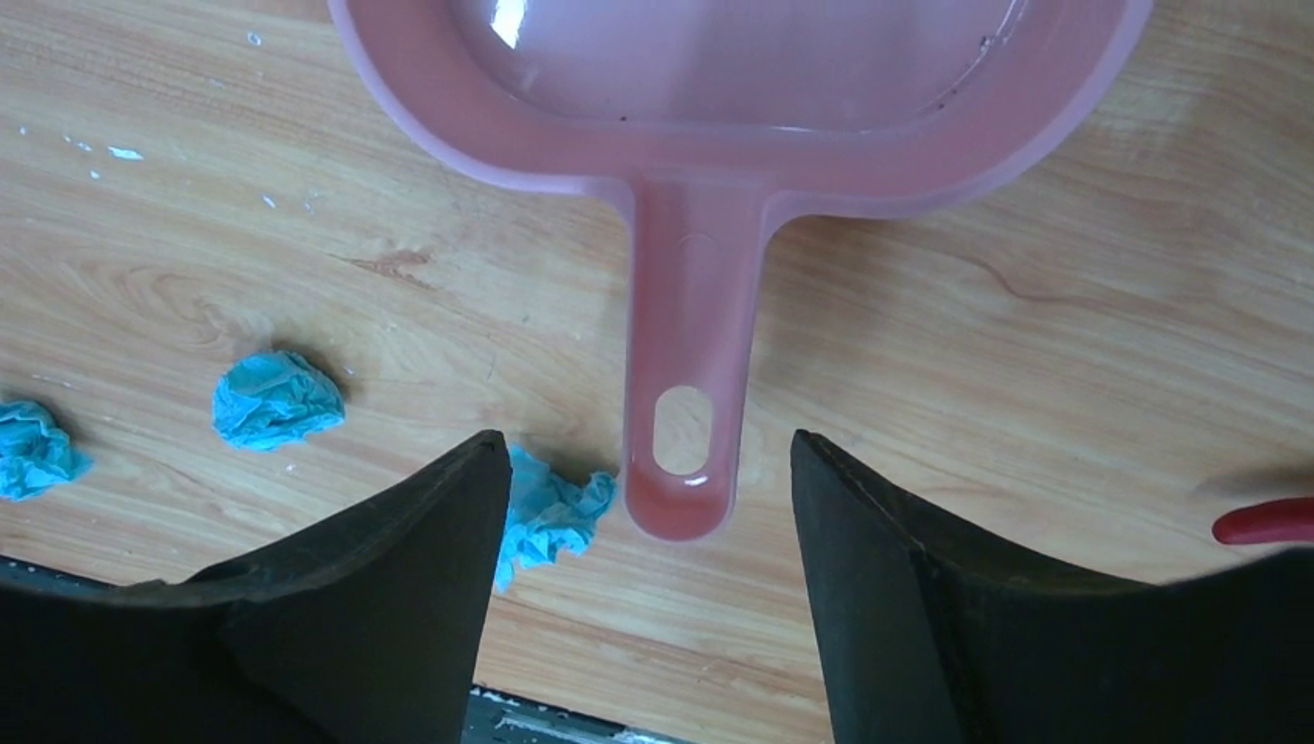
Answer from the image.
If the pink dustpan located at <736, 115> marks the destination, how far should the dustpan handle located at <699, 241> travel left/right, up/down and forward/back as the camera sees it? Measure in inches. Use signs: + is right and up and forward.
(+0.4, +1.2, +0.7)
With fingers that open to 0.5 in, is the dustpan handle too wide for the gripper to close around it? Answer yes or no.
yes
